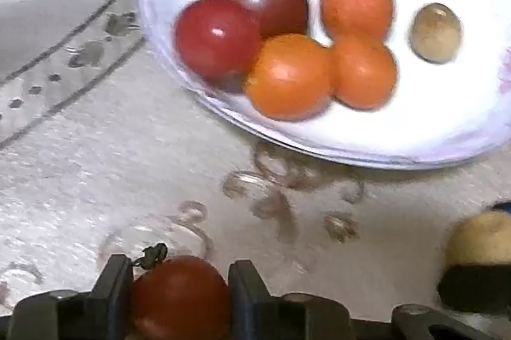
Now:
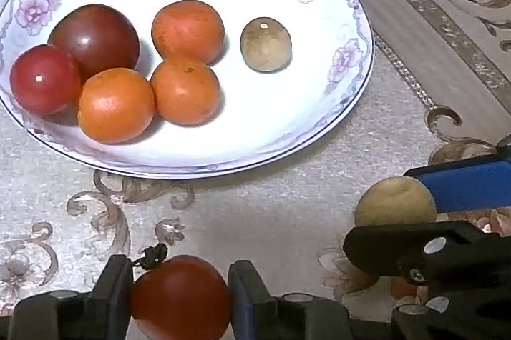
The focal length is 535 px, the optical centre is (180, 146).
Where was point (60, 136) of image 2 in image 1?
[228, 103]
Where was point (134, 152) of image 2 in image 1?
[310, 132]
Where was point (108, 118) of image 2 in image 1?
[289, 89]
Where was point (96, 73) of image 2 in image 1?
[274, 36]
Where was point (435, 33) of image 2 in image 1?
out of view
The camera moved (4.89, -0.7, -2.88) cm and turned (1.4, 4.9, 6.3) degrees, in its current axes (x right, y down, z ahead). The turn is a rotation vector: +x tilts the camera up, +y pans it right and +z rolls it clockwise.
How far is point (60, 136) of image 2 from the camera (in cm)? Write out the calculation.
In image 1: (228, 103)
Lens distortion: small
Corrected for the turn = (228, 103) rotated by (-1.4, -4.9, -6.3) degrees = (178, 114)
Shift in x = 178 - 60 = 118 px
Pixels from centre = 178 - 180 = -2 px
Depth = (focal length · move right - pixels from centre · move ahead) / shift = (535 · 4.89 - (-2) · (-2.88)) / 118 = (2616.15 - 5.76) / 118 = 2610.39 / 118 = 22.1 cm
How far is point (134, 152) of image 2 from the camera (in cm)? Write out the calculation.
In image 1: (310, 132)
Lens distortion: small
Corrected for the turn = (310, 132) rotated by (-1.4, -4.9, -6.3) degrees = (261, 134)
Shift in x = 261 - 134 = 127 px
Pixels from centre = 261 - 180 = 81 px
Depth = (focal length · move right - pixels from centre · move ahead) / shift = (535 · 4.89 - 81 · (-2.88)) / 127 = (2616.15 - (-233.28)) / 127 = 2849.43 / 127 = 22.4 cm
